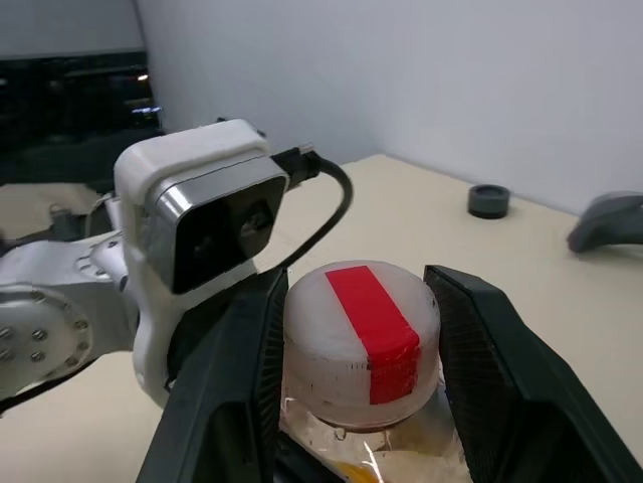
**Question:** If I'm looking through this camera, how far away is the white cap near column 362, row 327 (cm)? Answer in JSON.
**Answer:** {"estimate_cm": 8.4}

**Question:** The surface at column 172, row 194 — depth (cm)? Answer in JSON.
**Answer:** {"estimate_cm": 10.6}

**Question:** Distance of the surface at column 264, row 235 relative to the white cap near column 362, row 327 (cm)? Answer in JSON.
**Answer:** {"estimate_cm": 6.9}

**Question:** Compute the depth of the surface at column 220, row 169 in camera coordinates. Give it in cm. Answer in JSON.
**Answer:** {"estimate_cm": 11.6}

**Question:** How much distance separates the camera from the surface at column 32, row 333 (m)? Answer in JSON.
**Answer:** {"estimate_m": 0.171}

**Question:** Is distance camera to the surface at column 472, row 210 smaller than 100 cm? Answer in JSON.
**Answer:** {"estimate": true}

